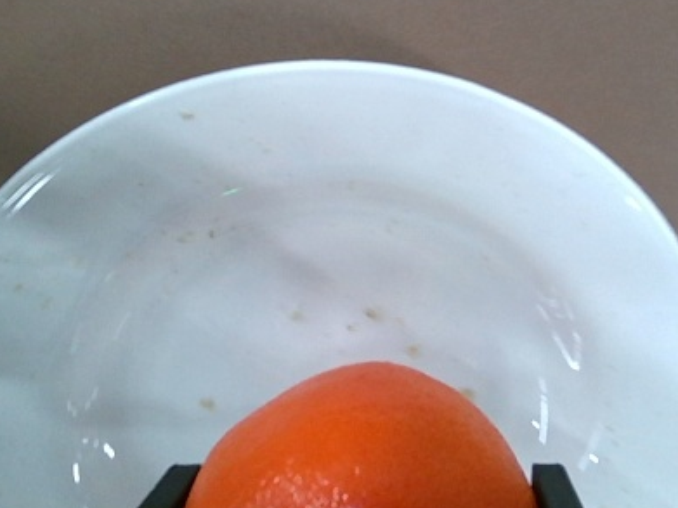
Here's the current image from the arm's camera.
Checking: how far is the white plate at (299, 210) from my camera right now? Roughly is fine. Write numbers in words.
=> one hundred ninety-two millimetres
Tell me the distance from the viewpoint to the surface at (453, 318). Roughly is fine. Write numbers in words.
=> two hundred seven millimetres
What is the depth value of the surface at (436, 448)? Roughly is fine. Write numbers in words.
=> one hundred thirty millimetres
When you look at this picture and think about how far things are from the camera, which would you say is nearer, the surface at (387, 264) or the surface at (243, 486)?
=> the surface at (243, 486)
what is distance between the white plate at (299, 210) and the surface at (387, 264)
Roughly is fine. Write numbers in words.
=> thirty-one millimetres
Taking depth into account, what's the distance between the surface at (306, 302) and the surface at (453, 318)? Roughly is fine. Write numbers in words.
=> forty-six millimetres
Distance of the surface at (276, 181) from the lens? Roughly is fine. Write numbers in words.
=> one hundred eighty-two millimetres
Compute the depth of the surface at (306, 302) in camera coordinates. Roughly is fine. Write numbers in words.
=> two hundred eight millimetres
